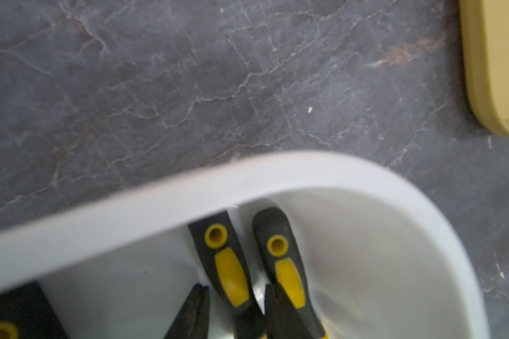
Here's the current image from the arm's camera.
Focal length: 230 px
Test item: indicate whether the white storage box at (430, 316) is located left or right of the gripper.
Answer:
right
